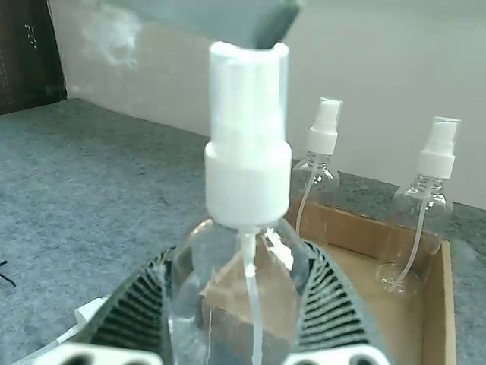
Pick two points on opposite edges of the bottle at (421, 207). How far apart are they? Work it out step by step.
True size ≈ 14.8 cm
Edges: (401, 292), (444, 117)
Size in the image = √((444 - 401)² + (292 - 117)²) = 180 px
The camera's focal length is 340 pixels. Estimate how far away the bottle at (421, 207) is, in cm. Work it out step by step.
Depth = focal length · true size / size in the image = 340 · 14.8 / 180 = 28.0 cm
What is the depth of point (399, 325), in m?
0.261
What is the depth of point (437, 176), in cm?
23.9
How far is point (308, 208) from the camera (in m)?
0.291
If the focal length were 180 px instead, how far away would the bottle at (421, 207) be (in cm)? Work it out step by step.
Depth = focal length · true size / size in the image = 180 · 14.8 / 180 = 14.8 cm
